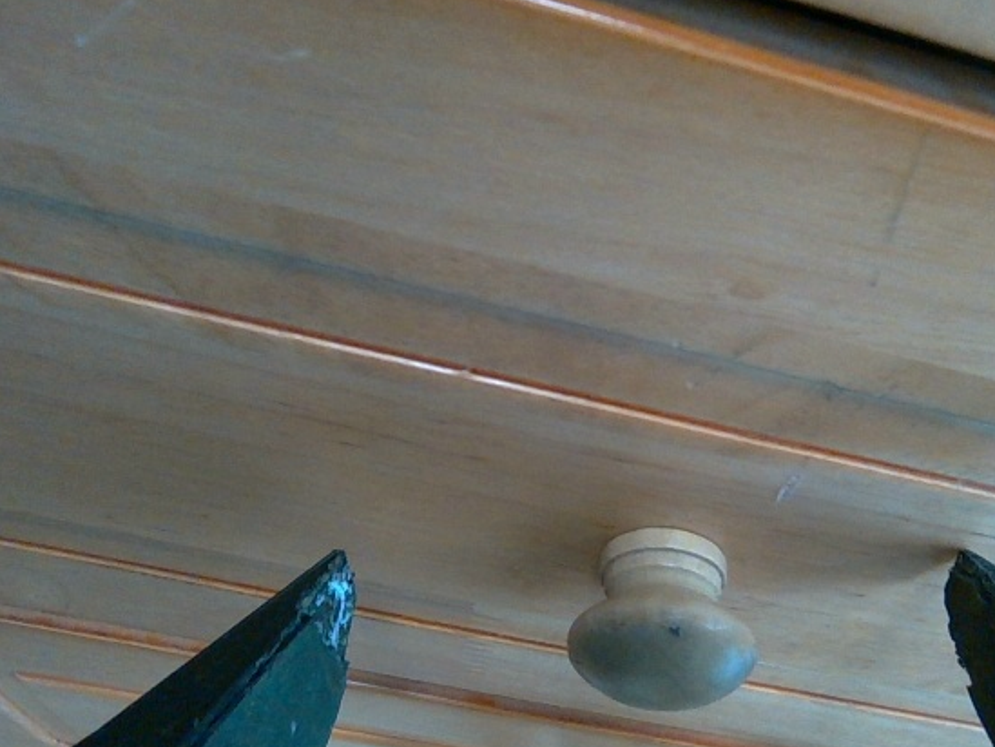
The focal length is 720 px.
I'm the arm. In my wrist camera, how far is the round knob at (656, 646) above or below where I'm pointing, in metres? Number only. Positive means up.
-0.002
